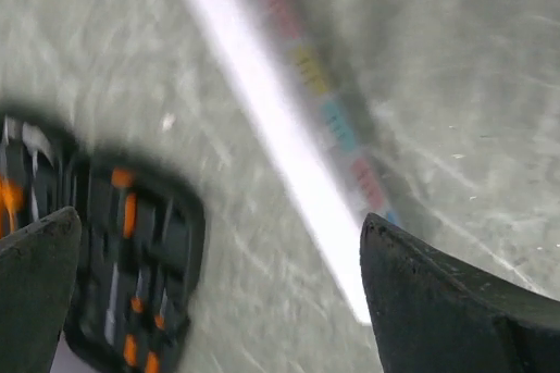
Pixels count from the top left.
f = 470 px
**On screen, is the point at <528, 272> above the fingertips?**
No.

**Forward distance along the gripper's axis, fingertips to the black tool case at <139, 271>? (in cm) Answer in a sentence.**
The along-axis distance from the fingertips to the black tool case at <139, 271> works out to 12.7 cm.

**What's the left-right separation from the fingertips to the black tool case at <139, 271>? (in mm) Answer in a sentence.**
The off-center distance of the black tool case at <139, 271> from the gripper centerline is 92 mm left.

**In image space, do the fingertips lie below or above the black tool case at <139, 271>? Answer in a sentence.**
In the 2D image, the fingertips are above the black tool case at <139, 271>.

